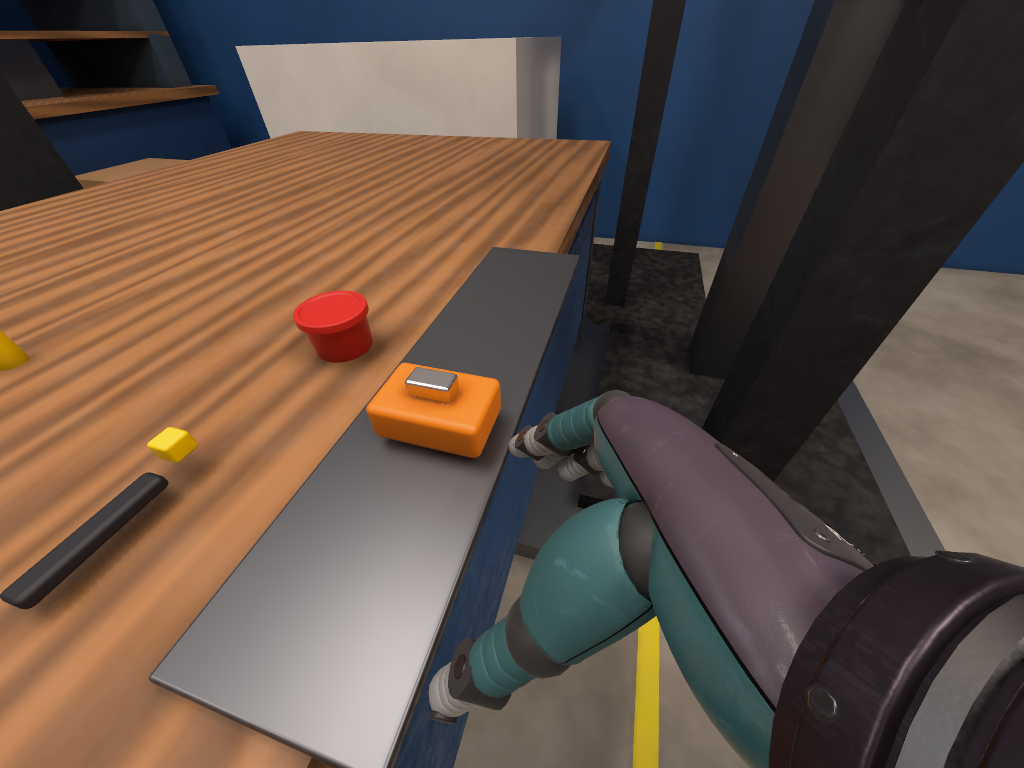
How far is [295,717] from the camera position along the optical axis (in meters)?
0.185

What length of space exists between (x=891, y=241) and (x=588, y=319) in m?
1.282

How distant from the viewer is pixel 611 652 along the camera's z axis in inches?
36.13

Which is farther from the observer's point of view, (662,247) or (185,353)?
(662,247)

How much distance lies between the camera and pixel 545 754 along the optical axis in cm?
79.0

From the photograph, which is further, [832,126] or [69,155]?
[69,155]

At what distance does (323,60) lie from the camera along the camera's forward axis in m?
1.568

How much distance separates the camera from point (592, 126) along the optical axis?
7.770ft

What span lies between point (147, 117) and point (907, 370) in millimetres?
4360

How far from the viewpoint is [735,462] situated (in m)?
0.095

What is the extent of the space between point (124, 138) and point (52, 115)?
340 mm

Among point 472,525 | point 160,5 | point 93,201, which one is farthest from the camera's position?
point 160,5

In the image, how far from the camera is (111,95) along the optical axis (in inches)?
88.08

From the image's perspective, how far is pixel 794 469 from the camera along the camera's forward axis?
1.112 meters

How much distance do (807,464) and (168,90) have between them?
3923 mm

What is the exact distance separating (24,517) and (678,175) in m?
2.924

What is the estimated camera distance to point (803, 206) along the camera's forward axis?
3.281ft

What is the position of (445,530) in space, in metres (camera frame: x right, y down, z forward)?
(-0.044, 0.098, 0.254)

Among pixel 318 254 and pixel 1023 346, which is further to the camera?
pixel 1023 346

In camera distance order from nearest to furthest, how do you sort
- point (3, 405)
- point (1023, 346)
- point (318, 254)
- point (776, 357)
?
1. point (3, 405)
2. point (318, 254)
3. point (776, 357)
4. point (1023, 346)

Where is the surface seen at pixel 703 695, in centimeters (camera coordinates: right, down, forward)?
(3.4, 5.5, 6.7)

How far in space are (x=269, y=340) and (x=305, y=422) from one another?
0.521ft

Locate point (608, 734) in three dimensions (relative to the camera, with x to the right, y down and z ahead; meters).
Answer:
(0.206, 0.747, 0.810)
